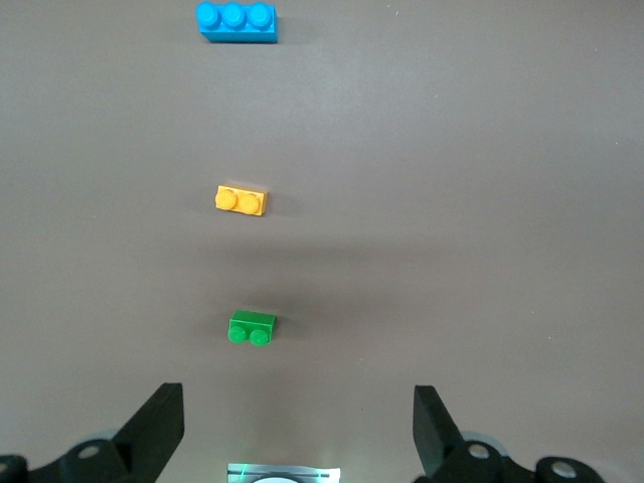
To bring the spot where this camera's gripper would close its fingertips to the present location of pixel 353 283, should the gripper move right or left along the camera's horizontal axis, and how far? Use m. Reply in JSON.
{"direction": "right", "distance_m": 0.054}

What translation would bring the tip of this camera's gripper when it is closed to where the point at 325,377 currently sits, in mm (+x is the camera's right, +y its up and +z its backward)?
(11, -154, -474)

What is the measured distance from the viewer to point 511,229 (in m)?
0.580

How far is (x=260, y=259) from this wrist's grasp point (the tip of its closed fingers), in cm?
43.8

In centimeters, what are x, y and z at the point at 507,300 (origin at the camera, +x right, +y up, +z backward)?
(28.5, -8.5, -60.6)

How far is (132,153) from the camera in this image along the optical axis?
1.821 feet

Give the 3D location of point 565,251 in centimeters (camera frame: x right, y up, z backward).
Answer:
(36.4, -0.8, -58.7)

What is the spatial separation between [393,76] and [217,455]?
0.675 metres

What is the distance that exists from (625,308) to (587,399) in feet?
0.551

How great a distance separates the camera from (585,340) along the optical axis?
62.2 cm

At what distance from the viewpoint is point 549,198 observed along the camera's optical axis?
0.569m

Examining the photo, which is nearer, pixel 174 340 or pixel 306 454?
pixel 174 340

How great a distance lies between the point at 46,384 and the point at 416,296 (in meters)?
0.623

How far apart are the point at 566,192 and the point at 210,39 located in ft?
1.783

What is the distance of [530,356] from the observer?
62.9 centimetres

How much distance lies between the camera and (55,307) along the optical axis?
2.000 feet

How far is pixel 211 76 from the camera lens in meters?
0.532

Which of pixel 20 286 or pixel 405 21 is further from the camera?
pixel 20 286

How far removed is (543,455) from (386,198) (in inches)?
20.99

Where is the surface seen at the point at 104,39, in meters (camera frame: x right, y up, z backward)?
(-0.298, 0.278, -0.521)

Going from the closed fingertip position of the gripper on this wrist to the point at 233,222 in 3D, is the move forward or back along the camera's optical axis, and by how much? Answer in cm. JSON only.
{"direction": "forward", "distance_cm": 41.4}

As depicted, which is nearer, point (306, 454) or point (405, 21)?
point (405, 21)

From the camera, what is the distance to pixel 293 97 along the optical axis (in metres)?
0.538

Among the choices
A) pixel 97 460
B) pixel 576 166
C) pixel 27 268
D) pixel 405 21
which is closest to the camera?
pixel 97 460

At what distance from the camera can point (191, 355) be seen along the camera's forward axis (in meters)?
0.630

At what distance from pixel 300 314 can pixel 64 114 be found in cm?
44.4

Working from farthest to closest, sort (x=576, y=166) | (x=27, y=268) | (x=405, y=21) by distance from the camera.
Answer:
(x=27, y=268) > (x=576, y=166) > (x=405, y=21)
